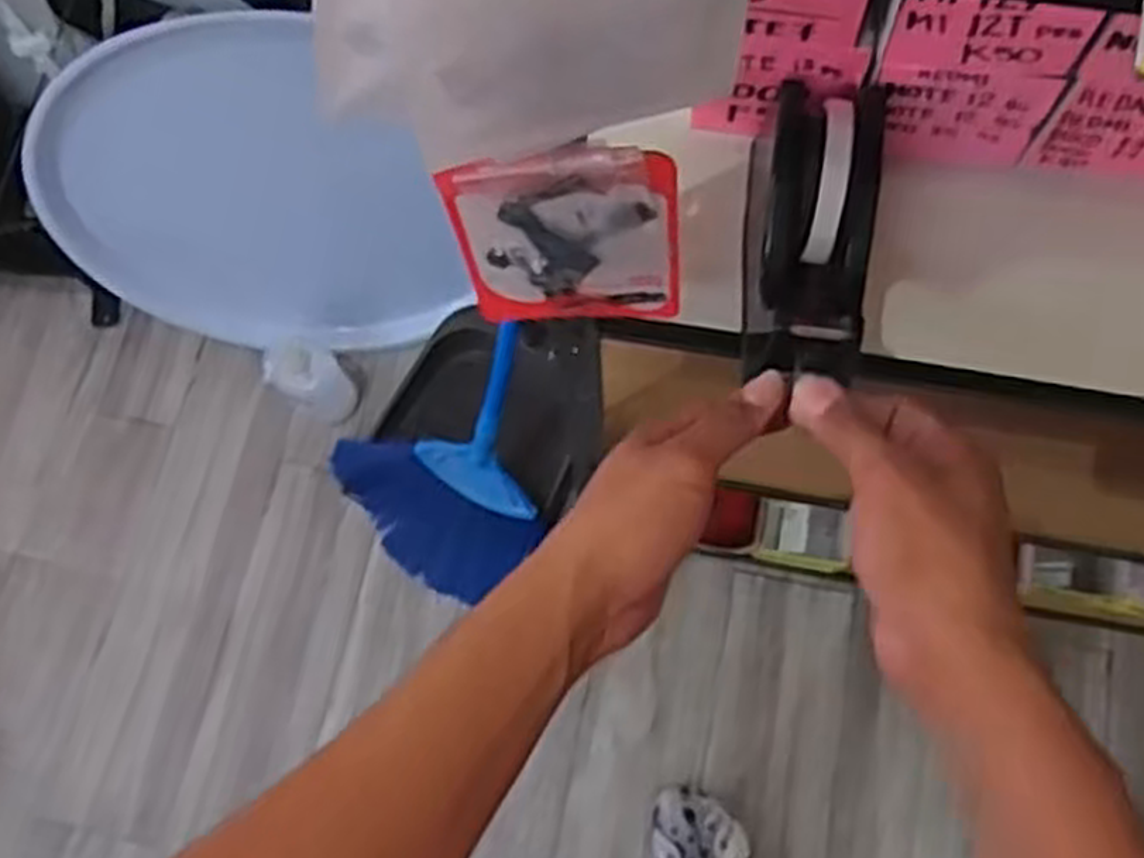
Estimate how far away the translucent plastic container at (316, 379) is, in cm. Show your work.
Edge pixels: (267, 348), (356, 408)
True size ~ 13.9 cm
Size in pixels = sqrt((356 - 267)**2 + (408 - 348)**2) = 107 px
Focal length ~ 1110 px
Depth = focal length * true size / size in pixels = 1110 * 13.9 / 107 = 144.2 cm
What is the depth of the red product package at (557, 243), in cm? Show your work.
Edge pixels: (434, 182), (678, 182)
True size ~ 11.4 cm
Size in pixels = 678 - 434 = 244 px
Depth = focal length * true size / size in pixels = 1110 * 11.4 / 244 = 51.9 cm
